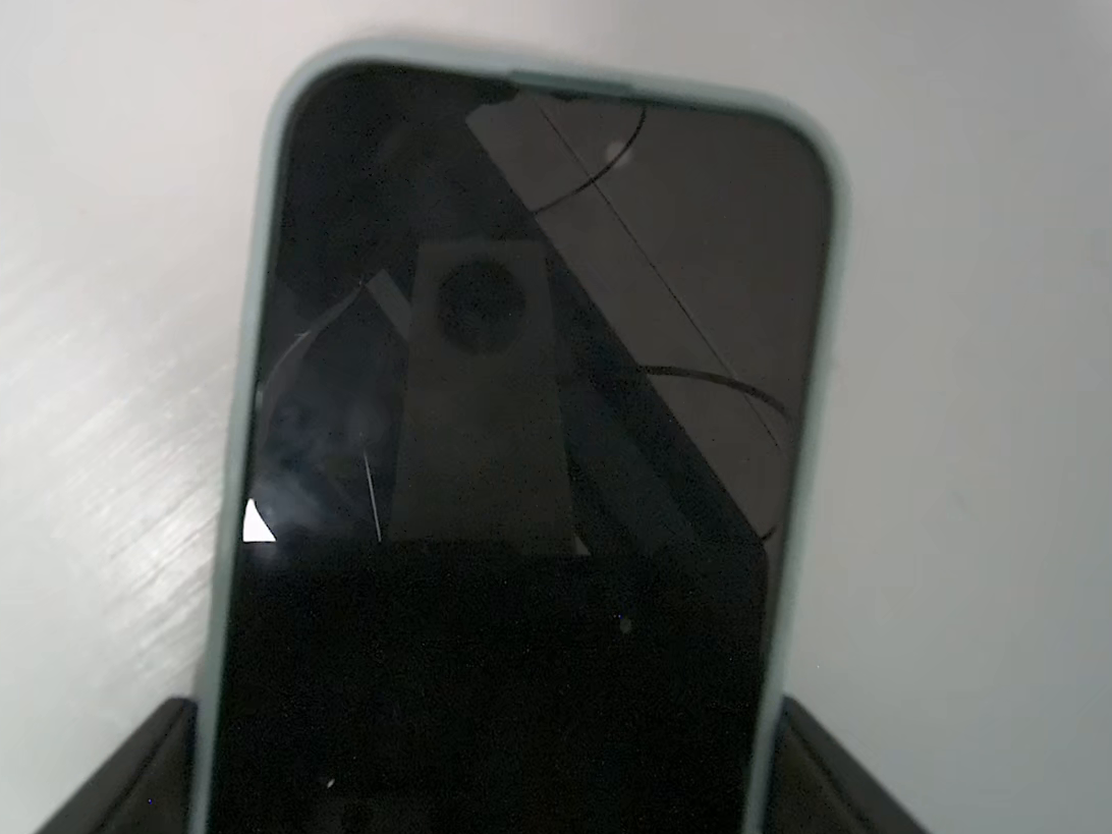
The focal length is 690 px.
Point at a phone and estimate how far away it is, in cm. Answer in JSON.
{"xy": [547, 251], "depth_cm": 9.1}
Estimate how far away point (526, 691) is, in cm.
9.3
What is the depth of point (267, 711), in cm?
9.1
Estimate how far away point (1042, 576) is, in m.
0.102
